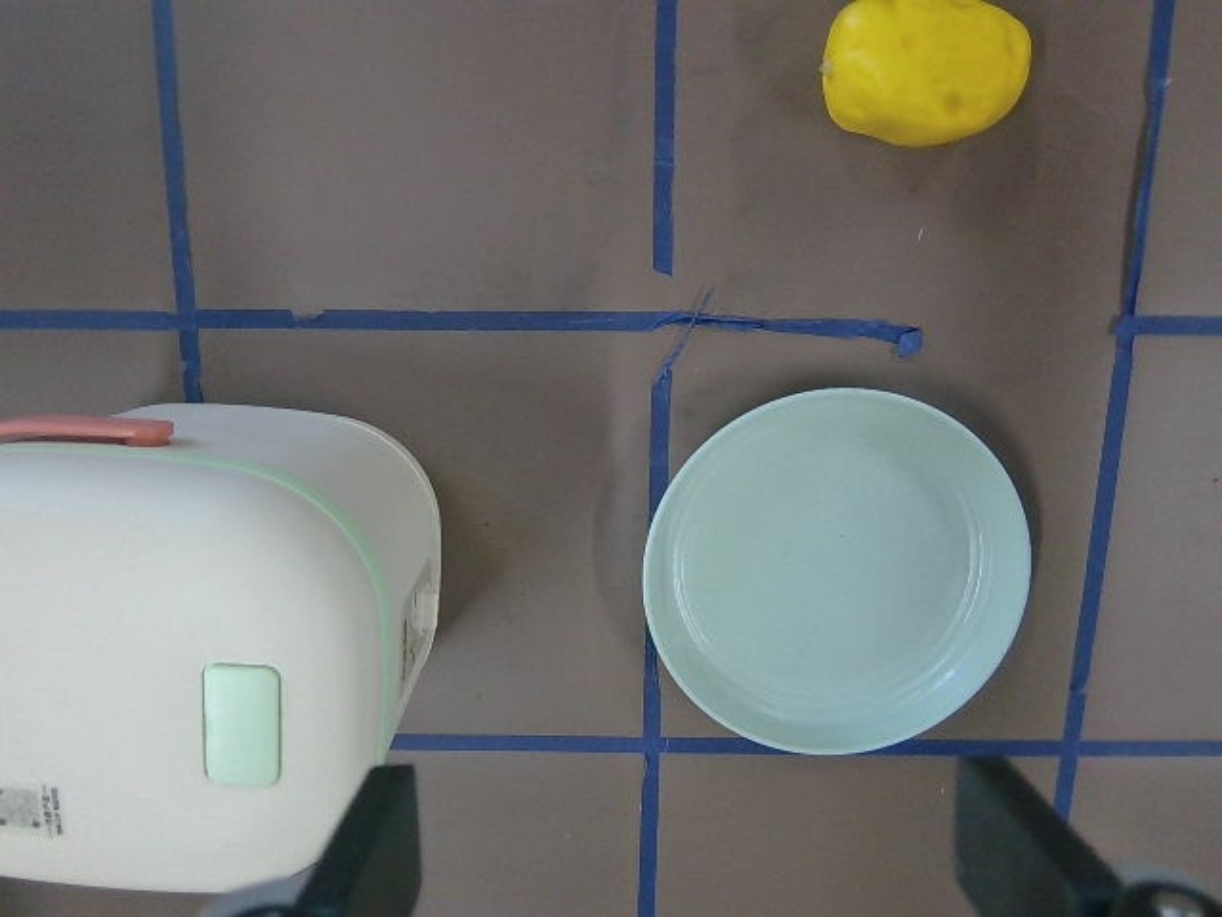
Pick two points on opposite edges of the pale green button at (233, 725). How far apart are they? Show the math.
True span ≈ 2.5 cm
Edges: (205, 725), (279, 725)
Span in the image = 279 − 205 = 74 px
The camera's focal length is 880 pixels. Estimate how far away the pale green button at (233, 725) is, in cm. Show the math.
Depth = focal length × true span ÷ span in the image = 880 × 2.5 ÷ 74 = 29.7 cm
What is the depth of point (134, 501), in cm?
29.2
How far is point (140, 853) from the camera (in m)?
0.311
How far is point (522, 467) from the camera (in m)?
0.468
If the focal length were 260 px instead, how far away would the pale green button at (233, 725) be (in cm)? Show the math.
Depth = focal length × true span ÷ span in the image = 260 × 2.5 ÷ 74 = 8.8 cm
